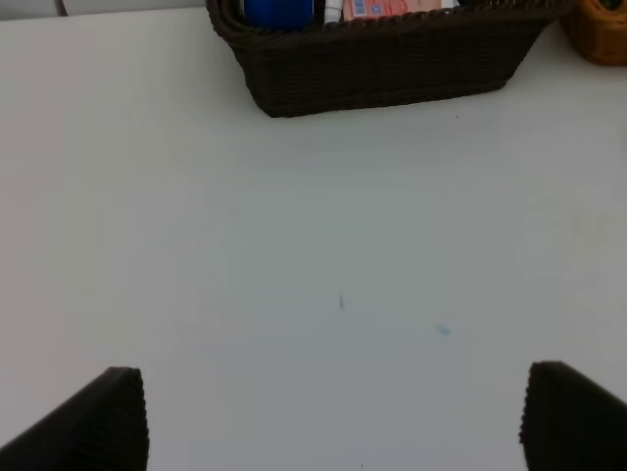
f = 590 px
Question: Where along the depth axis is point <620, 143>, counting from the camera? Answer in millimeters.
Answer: Close to 498 millimeters.

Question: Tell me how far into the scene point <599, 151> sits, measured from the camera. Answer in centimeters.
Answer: 49.3 centimeters.

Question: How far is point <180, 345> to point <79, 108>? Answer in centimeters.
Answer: Roughly 25.7 centimeters.

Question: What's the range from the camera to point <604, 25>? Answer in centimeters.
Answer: Estimated at 51.2 centimeters.

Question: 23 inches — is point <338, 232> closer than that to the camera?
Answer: yes

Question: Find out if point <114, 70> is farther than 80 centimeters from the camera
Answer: no

